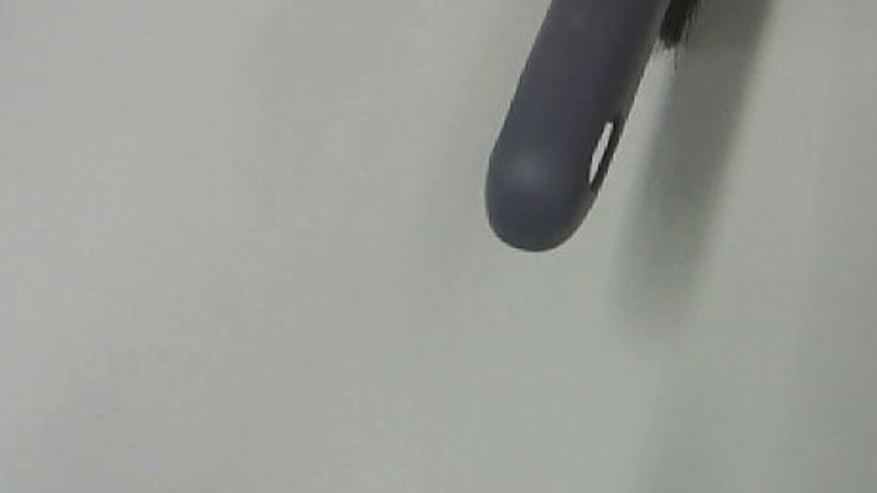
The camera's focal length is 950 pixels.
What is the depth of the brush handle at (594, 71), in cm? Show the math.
Real span ≈ 2.8 cm
Opposite edges: (533, 48), (637, 87)
Span in pixels = sqrt((637 - 533)^2 + (87 - 48)^2) = 111 px
Depth = focal length * real span / span in pixels = 950 * 2.8 / 111 = 24.0 cm
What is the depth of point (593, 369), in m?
0.35
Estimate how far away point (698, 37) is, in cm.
38.5
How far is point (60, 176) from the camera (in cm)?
36.9
